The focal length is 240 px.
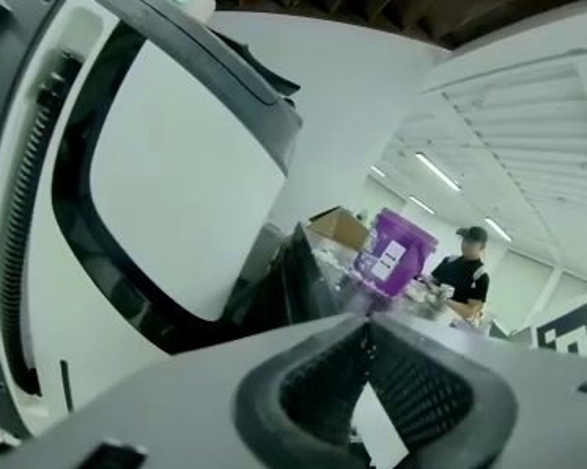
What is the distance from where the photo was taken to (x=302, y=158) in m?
1.518

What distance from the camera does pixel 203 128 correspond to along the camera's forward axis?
252 millimetres

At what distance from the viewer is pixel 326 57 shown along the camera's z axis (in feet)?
4.159

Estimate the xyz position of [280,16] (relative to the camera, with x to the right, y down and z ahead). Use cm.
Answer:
(-16.8, -131.1, 113.8)

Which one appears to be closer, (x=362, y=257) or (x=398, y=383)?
(x=398, y=383)

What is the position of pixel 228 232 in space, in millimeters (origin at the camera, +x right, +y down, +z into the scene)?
(-91, -2, 346)

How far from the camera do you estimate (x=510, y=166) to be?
2.166m

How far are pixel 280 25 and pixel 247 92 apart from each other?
55.13 inches

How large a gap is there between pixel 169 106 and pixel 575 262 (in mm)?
5673

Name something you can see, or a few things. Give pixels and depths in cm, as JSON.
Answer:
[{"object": "machine", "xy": [161, 159], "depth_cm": 25.0}]

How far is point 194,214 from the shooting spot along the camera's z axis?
0.984 feet

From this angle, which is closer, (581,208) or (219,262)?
(219,262)

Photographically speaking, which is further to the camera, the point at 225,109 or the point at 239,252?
the point at 239,252

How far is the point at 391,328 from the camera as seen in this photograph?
0.091m

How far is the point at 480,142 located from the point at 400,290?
2926 mm

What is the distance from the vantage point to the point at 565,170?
1.416m

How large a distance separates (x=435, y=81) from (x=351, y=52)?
0.959 m

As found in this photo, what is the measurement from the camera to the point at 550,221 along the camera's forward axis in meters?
2.427
